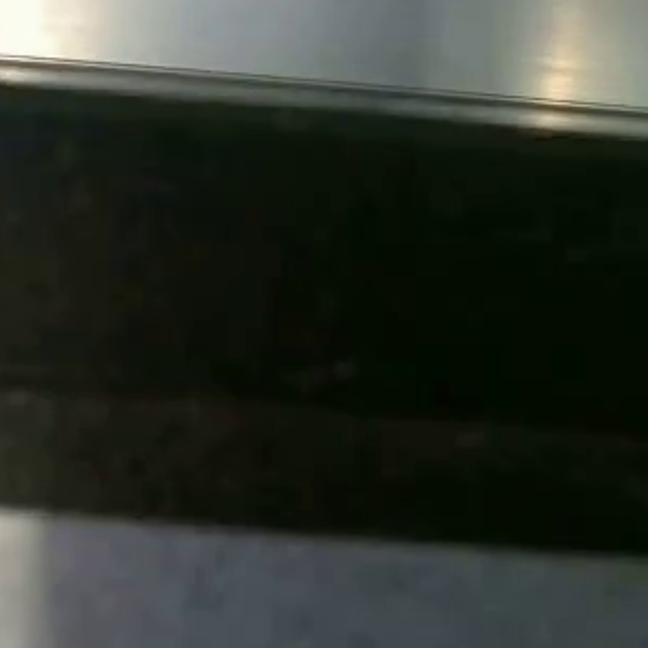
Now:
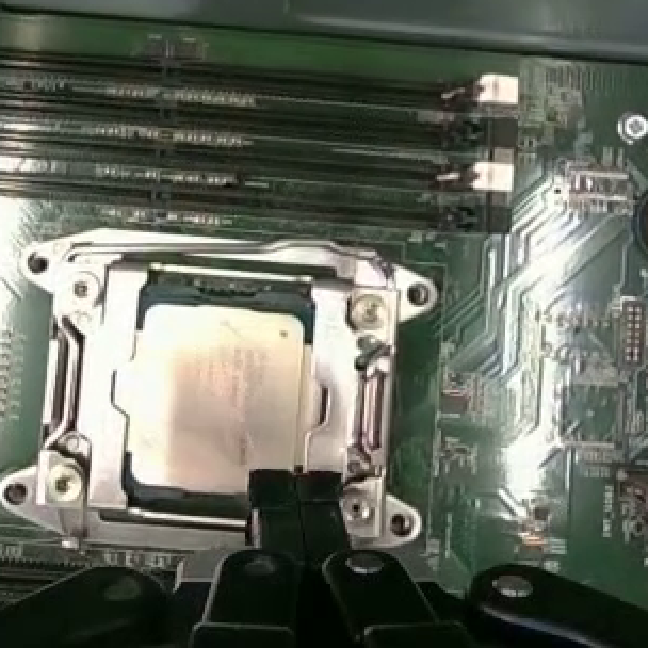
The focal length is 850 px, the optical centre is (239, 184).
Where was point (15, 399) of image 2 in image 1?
out of view
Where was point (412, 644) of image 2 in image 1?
on the gripper
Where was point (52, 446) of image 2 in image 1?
out of view
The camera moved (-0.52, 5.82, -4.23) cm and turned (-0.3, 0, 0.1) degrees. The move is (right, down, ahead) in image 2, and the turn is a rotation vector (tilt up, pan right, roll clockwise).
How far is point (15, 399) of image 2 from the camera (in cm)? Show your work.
Same point in image 1: out of view, so can't triangulate
Estimated depth ≈ 20.6 cm
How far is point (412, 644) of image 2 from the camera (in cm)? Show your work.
Same point in image 1: it moves with the camera, so can't triangulate
Estimated depth ≈ 9.0 cm
